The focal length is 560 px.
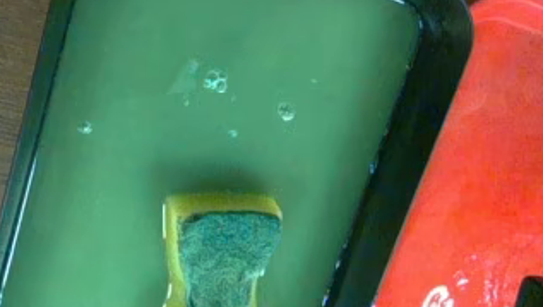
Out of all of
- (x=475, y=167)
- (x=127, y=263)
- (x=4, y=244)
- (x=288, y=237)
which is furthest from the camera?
(x=475, y=167)

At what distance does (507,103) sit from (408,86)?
0.237 feet

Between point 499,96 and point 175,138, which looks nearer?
point 175,138

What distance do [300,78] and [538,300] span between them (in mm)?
204

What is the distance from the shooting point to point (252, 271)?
0.281 m

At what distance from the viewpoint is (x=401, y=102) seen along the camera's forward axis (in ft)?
0.988

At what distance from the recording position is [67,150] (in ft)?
0.857

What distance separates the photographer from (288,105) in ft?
0.942

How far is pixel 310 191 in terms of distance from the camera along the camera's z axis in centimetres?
30.5

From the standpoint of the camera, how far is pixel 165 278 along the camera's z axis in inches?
11.60

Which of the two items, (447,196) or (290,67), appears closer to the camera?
(290,67)

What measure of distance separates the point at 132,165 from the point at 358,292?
0.139 meters

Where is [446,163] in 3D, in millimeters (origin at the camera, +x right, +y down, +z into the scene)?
(101, 5, 329)

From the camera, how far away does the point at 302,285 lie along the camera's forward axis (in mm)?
319

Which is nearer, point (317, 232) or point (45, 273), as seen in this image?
point (45, 273)

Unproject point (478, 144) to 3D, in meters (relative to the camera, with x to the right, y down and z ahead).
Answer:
(0.121, -0.006, 0.332)

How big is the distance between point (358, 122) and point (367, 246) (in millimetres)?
67

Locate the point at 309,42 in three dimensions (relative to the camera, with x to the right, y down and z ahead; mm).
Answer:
(19, -57, 280)

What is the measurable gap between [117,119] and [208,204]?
0.061 meters

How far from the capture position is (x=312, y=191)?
30.5cm

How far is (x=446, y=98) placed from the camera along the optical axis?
27.7 cm

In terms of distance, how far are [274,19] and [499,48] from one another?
135mm

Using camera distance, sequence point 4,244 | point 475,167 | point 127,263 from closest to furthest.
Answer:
point 4,244 < point 127,263 < point 475,167
